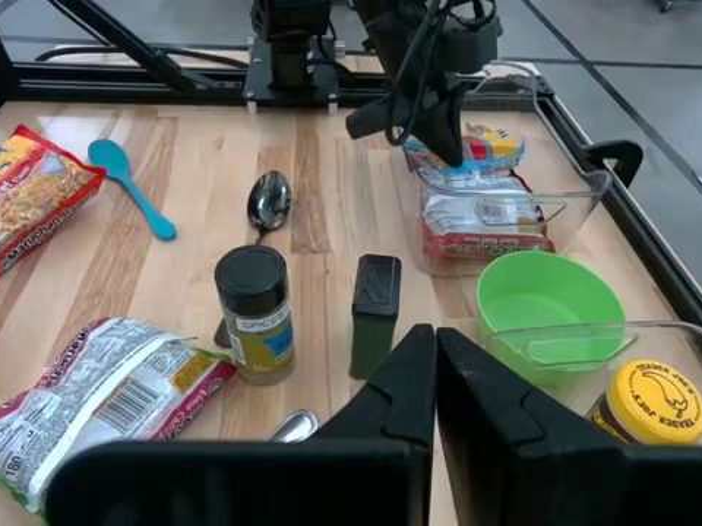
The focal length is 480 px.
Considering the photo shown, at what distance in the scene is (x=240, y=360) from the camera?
34.7 centimetres

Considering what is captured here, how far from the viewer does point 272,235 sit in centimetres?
48.3

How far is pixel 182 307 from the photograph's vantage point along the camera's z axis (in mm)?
415

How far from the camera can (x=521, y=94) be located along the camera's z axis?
68.0 cm

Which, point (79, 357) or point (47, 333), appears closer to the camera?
point (79, 357)

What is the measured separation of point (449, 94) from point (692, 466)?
17.86 inches

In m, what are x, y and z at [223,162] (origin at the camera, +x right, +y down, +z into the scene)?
(-0.147, -0.117, 0.569)

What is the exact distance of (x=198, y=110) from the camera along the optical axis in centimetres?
65.2

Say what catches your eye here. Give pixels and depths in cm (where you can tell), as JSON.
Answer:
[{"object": "dark box", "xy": [373, 304], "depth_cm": 31.6}, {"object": "spice jar", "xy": [253, 316], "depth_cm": 30.6}, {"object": "clear container", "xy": [566, 197]}]

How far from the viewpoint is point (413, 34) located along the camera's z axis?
40.9cm

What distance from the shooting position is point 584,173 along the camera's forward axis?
0.551 metres

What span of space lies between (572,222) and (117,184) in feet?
1.534

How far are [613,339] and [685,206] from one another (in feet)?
7.045

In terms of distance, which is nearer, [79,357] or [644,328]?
[79,357]

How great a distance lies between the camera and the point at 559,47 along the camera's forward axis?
10.838 ft

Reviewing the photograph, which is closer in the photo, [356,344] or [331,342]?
[356,344]

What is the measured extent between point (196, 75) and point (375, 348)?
0.502m

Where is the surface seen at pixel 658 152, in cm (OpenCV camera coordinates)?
(160.6, -57.7, 233.8)
